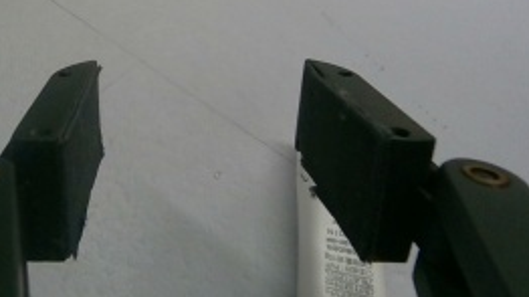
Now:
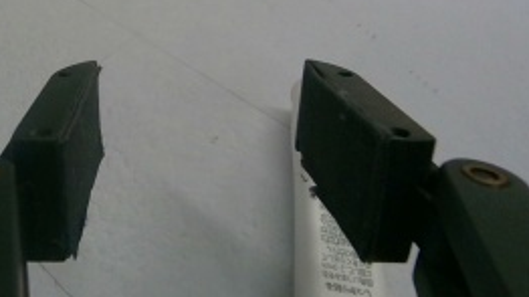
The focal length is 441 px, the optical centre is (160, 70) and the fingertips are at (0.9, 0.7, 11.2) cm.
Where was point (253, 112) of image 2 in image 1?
[258, 146]
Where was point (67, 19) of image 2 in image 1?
[71, 42]
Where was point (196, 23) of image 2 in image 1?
[201, 49]
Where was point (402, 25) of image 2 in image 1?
[411, 54]
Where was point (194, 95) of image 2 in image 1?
[198, 127]
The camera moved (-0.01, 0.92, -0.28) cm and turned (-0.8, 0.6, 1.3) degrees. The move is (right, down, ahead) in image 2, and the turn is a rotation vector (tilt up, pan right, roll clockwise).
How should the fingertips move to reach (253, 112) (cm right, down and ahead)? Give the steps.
Match in image 1: (258, 146)
Lens distortion: small
Without the rotation = (258, 146) rotated by (0.8, -0.6, -1.3) degrees = (255, 137)
Shift in y = 137 - 112 = 25 px
Pixels from centre = 137 - 70 = 67 px
Depth = (focal length · move down - pixels from centre · move ahead) / shift = (441 · 0.92 - 67 · (-0.28)) / 25 = (405.72 - (-18.76)) / 25 = 424.48 / 25 = 17.0 cm
Right of the camera = (x - centre x) · depth / focal length = (253 - 160) · 17.0 / 441 = 3.6 cm
Down from the camera = (y - centre y) · depth / focal length = (112 - 70) · 17.0 / 441 = 1.6 cm
Offset = (right, down, depth) - fingertips = (3.6, 1.6, 17.0) - (0.9, 0.7, 11.2) = (2.7, 0.9, 5.8) cm
Is that point where the fingertips would close? no
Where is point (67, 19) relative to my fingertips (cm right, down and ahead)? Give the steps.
Match in image 1: (71, 42)
Lens distortion: small
Without the rotation = (71, 42) rotated by (0.8, -0.6, -1.3) degrees = (65, 38)
Shift in y = 38 - 19 = 19 px
Pixels from centre = 38 - 70 = -32 px
Depth = (focal length · move down - pixels from centre · move ahead) / shift = (441 · 0.92 - (-32) · (-0.28)) / 19 = (405.72 - 8.96) / 19 = 396.76 / 19 = 20.9 cm
Right of the camera = (x - centre x) · depth / focal length = (67 - 160) · 20.9 / 441 = -4.4 cm
Down from the camera = (y - centre y) · depth / focal length = (19 - 70) · 20.9 / 441 = -2.4 cm
Offset = (right, down, depth) - fingertips = (-4.4, -2.4, 20.9) - (0.9, 0.7, 11.2) = (-5.3, -3.1, 9.7) cm
Is that point where the fingertips would close? no
